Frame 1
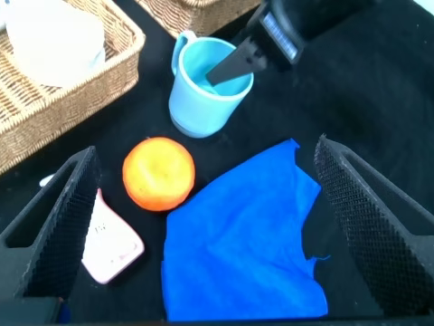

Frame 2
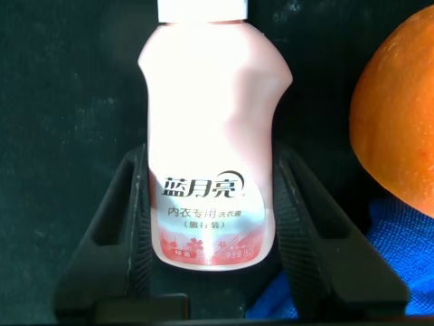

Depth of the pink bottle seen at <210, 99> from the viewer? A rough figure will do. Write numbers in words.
Four inches.
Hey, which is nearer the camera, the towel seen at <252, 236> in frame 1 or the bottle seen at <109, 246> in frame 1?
The bottle.
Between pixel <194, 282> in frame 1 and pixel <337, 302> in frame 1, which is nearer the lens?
Pixel <194, 282> in frame 1.
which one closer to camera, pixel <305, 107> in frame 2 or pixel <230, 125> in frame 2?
Pixel <230, 125> in frame 2.
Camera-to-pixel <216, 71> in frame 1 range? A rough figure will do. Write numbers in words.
Eleven inches.
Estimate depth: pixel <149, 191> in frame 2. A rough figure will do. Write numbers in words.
Four inches.
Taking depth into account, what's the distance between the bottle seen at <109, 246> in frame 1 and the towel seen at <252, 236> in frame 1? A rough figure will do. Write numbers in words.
Five inches.
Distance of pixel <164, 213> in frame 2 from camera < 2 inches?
No.
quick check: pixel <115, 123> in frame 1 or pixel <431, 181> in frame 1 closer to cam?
Pixel <115, 123> in frame 1.
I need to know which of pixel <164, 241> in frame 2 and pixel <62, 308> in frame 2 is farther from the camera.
Pixel <164, 241> in frame 2.
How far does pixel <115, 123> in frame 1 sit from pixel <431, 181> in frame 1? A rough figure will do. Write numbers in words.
Eighteen inches.
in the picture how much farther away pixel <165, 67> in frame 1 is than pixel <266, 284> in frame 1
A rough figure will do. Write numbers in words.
Four inches.
